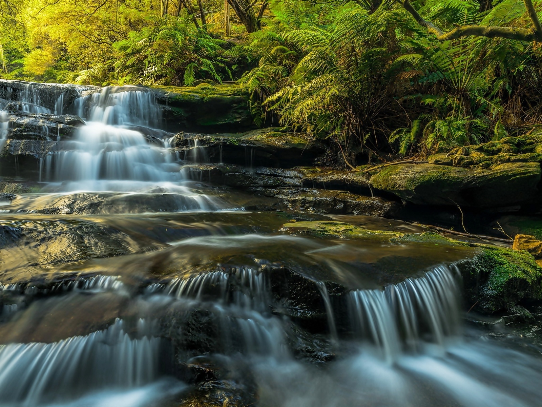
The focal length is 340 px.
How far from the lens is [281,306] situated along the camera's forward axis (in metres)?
2.50

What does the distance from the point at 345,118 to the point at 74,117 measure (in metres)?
5.94

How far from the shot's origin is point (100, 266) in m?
2.56

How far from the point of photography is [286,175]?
265 inches

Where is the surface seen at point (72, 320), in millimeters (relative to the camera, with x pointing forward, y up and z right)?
(2099, -753, -1281)

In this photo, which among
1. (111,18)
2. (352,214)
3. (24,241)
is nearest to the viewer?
(24,241)

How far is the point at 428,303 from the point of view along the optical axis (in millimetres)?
2769

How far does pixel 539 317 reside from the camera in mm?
3084

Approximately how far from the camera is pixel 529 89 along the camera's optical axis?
7.23 m

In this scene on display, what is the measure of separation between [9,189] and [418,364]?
6.12 m

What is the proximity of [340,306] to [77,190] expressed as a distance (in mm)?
4920

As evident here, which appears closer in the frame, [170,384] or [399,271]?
[170,384]

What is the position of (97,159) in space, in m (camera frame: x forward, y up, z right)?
(6.36, 0.85, -3.37)

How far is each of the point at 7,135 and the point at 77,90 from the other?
3185 millimetres

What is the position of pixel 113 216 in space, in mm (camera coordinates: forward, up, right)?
(3954, -153, -1893)

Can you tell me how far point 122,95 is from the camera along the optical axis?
871 centimetres

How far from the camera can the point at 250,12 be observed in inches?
500

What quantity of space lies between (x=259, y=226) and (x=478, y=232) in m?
3.47

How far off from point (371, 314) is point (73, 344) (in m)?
2.06

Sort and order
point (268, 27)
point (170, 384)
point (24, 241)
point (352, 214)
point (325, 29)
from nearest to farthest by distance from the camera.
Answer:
point (170, 384), point (24, 241), point (352, 214), point (325, 29), point (268, 27)

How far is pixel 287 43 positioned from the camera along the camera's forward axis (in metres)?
8.93

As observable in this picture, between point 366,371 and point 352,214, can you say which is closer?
point 366,371

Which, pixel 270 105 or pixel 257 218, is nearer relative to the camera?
pixel 257 218
